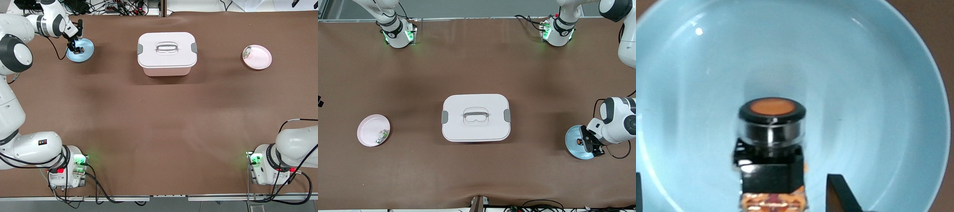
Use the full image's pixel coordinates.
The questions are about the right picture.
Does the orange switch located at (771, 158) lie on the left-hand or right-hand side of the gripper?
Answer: right
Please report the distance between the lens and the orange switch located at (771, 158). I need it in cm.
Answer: 15.8 centimetres
